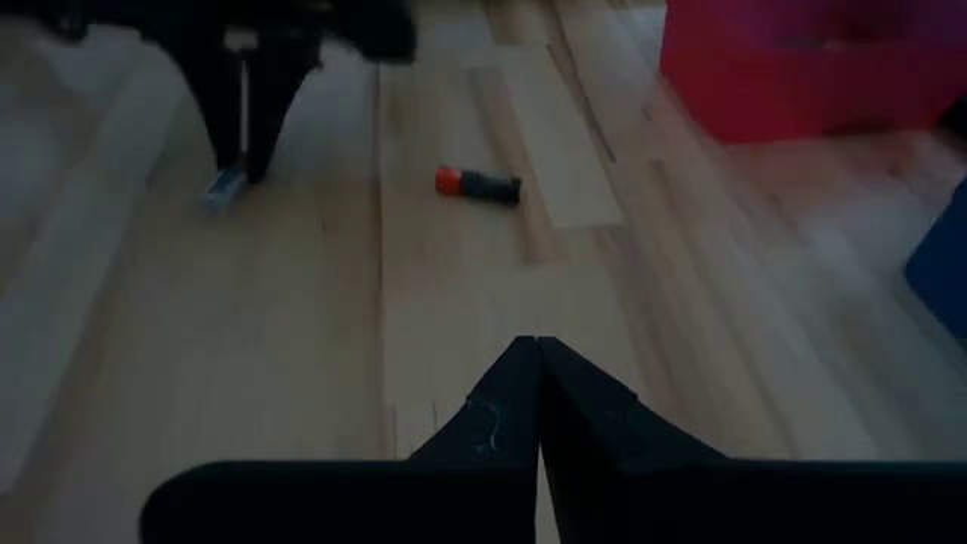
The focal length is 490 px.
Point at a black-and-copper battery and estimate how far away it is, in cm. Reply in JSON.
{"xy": [469, 183], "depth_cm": 27.6}
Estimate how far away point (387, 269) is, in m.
0.25
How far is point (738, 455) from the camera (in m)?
0.19
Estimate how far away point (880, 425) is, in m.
0.20
